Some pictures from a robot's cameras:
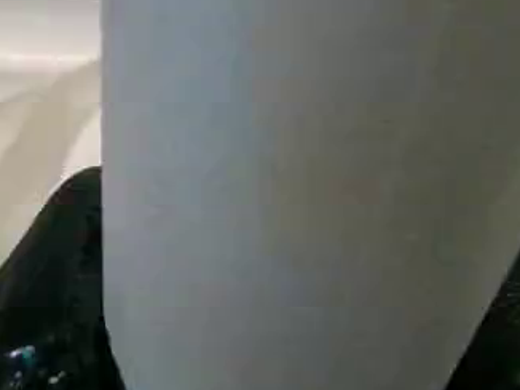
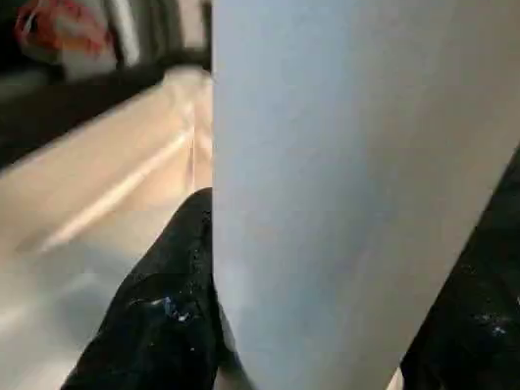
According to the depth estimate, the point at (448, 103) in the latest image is 1.6 in from the camera.
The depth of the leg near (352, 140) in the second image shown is 1.8 in.
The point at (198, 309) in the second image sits 2.6 in from the camera.
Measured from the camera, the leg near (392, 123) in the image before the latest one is 1.9 in away.
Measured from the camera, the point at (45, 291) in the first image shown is 2.8 in away.
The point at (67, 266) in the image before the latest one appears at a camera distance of 2.9 in.
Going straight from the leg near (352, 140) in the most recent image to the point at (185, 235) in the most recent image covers 1.8 in.
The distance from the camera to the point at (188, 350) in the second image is 2.6 in.
